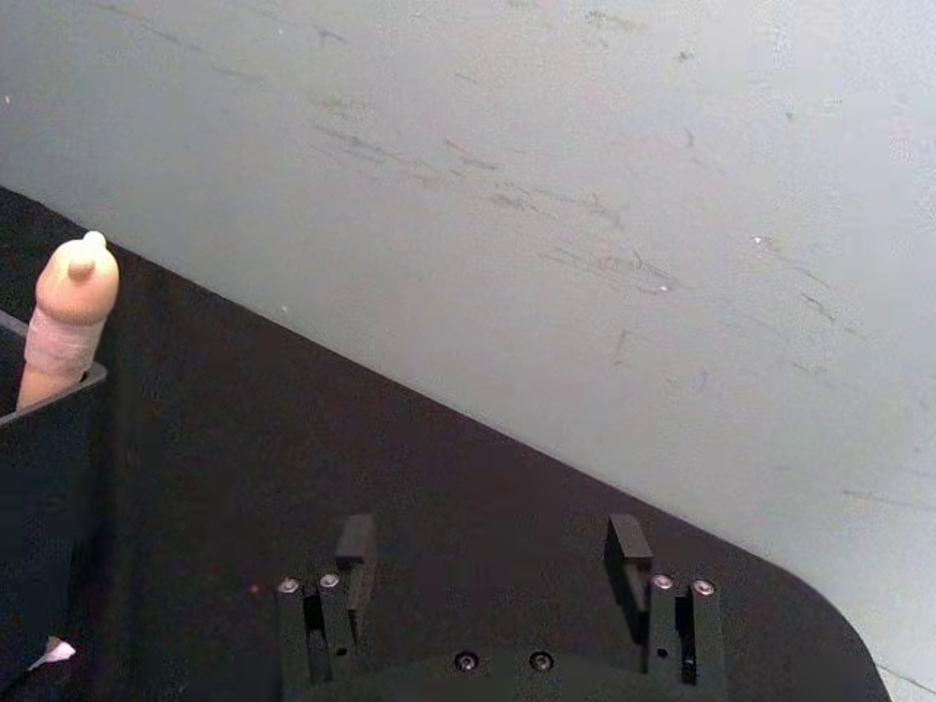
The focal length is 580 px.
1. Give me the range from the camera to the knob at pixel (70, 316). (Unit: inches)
5.6 inches
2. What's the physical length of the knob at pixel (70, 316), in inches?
1.8 inches
